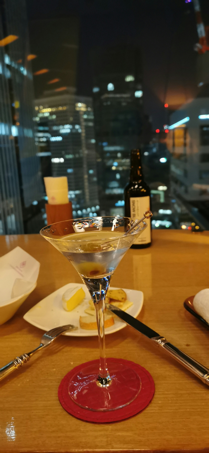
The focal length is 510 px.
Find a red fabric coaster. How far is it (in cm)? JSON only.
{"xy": [109, 414], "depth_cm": 51.3}
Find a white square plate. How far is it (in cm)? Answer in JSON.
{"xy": [61, 317], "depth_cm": 70.1}
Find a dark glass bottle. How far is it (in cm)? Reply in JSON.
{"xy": [138, 198], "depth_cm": 103.2}
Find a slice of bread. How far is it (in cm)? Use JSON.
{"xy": [92, 322], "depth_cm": 65.5}
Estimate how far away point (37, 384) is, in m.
0.57
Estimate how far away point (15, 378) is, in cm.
58.6
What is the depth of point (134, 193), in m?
1.04
